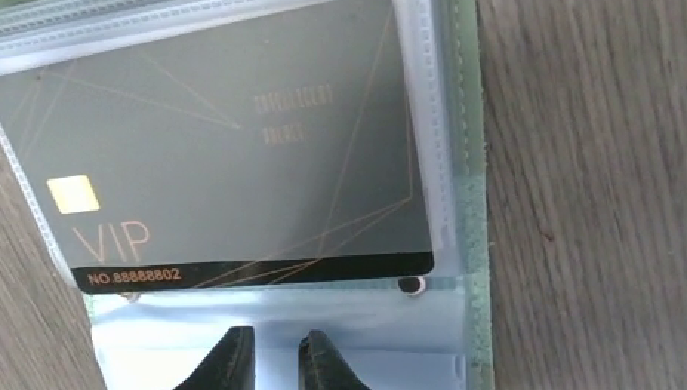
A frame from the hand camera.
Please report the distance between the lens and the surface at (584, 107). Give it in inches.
Around 4.9 in.
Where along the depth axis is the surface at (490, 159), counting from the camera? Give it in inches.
Around 5.2 in.
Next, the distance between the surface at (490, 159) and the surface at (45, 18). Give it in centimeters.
Around 9.2 cm.
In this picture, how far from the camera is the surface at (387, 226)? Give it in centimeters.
Around 12.4 cm.
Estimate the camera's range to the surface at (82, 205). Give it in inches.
Around 5.4 in.
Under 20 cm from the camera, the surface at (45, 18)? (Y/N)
Y.
